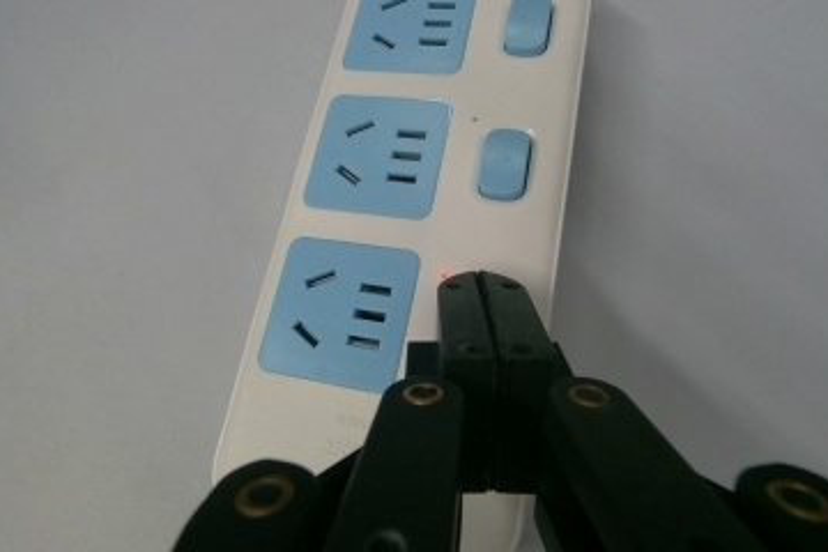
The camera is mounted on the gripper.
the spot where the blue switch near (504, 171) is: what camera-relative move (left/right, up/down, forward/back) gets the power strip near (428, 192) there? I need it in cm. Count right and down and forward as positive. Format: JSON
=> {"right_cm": 1.8, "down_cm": -0.5, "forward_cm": -0.3}
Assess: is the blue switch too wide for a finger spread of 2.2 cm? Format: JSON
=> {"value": false}
